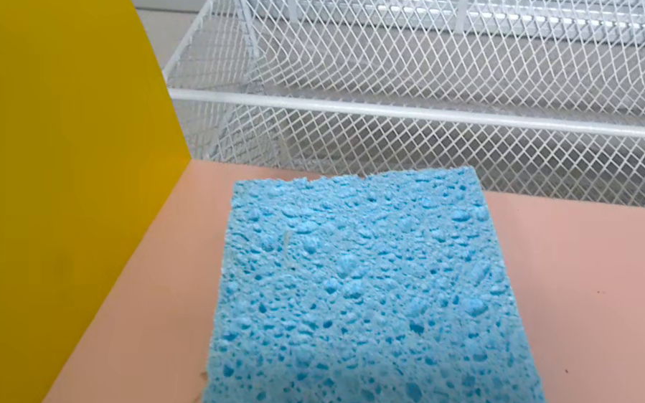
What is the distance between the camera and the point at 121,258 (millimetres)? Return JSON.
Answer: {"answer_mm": 146}
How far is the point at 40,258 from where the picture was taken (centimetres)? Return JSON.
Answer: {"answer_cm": 12.1}
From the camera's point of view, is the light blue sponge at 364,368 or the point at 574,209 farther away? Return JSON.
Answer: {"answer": "point at 574,209"}
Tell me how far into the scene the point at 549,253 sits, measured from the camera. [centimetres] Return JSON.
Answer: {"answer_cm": 13.7}
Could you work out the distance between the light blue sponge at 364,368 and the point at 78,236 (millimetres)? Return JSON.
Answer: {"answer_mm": 80}
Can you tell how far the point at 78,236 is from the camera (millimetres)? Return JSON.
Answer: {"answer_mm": 131}
